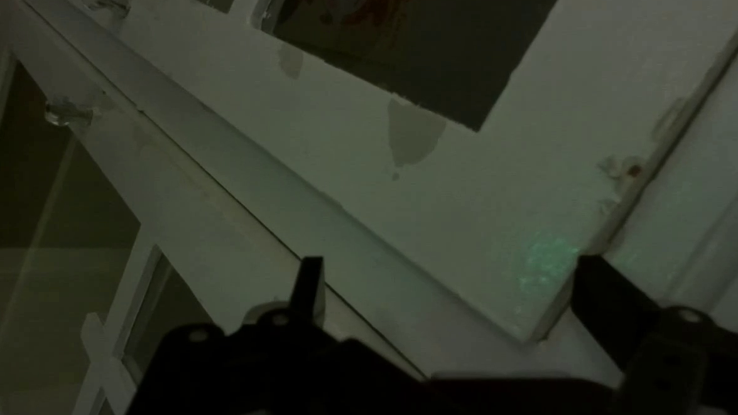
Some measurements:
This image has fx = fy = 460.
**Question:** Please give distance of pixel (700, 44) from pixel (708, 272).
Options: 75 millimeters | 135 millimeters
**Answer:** 75 millimeters

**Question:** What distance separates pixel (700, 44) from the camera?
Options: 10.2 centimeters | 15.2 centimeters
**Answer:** 15.2 centimeters

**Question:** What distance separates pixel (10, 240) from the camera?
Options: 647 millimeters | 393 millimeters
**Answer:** 647 millimeters

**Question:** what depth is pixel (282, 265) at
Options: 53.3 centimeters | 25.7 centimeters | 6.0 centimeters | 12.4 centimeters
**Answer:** 25.7 centimeters

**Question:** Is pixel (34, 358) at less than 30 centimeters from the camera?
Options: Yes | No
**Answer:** No

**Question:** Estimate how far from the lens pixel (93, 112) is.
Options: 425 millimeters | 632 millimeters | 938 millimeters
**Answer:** 425 millimeters

